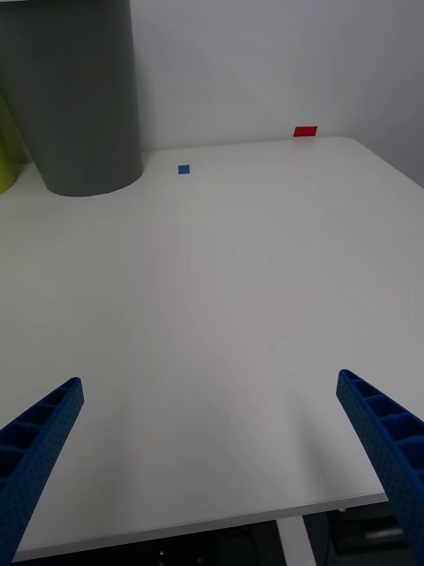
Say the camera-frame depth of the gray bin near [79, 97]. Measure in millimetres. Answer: Approximately 389 millimetres
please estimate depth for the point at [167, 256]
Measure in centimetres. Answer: Approximately 35.8 centimetres
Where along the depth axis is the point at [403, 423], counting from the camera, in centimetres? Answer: Approximately 11.1 centimetres
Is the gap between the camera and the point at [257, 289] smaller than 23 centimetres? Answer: Nope
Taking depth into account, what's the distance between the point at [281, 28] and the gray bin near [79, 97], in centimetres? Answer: Approximately 31.6 centimetres
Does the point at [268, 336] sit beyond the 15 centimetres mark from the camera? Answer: Yep
